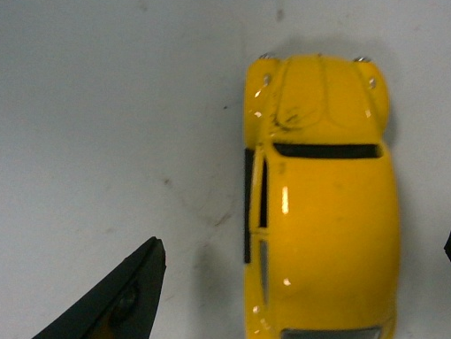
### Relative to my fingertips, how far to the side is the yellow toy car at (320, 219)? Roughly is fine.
right 6 millimetres

